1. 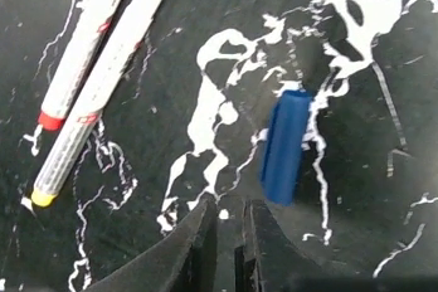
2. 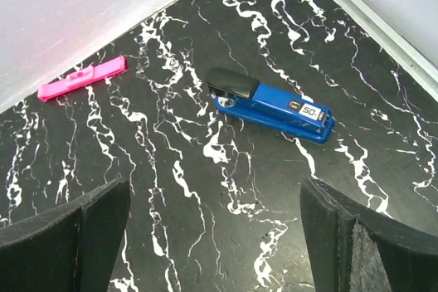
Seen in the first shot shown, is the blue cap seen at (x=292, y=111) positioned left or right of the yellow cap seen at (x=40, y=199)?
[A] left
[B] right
B
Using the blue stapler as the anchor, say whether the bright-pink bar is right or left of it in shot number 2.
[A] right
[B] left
B
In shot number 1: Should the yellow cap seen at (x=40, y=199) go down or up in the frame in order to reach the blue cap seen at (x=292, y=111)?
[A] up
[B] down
A
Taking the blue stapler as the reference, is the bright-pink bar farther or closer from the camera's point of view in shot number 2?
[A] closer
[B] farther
B
